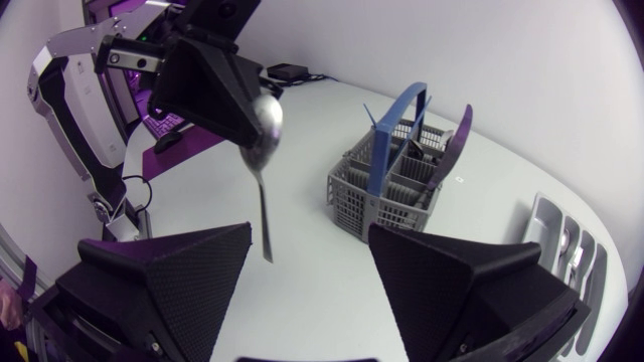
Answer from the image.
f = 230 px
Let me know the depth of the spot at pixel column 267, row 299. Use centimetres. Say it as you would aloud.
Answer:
thirty centimetres
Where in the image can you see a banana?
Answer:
not in this picture
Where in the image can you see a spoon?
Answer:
column 268, row 125
